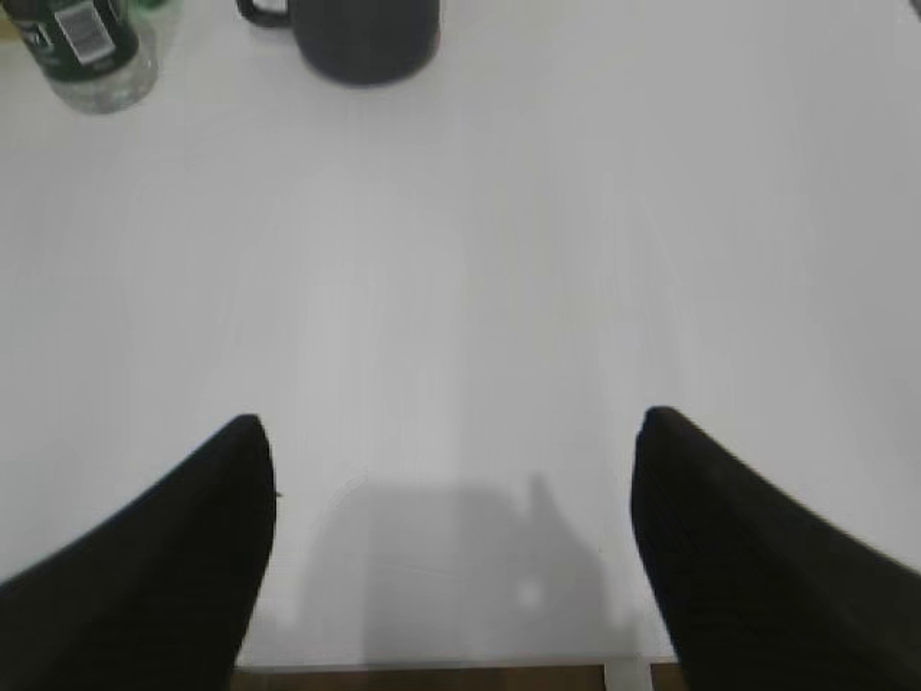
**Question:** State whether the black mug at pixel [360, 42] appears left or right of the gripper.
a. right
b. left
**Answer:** b

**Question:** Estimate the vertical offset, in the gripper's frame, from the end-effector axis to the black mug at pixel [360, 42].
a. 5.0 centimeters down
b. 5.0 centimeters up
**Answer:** b

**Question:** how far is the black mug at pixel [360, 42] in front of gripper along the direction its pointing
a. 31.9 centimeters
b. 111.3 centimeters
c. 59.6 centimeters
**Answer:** a

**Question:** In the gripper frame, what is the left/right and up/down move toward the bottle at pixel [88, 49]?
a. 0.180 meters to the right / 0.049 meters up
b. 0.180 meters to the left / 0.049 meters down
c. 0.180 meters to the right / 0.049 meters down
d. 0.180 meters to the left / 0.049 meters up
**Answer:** d

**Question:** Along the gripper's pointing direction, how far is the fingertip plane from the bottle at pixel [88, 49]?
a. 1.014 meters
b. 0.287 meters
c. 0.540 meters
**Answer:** b

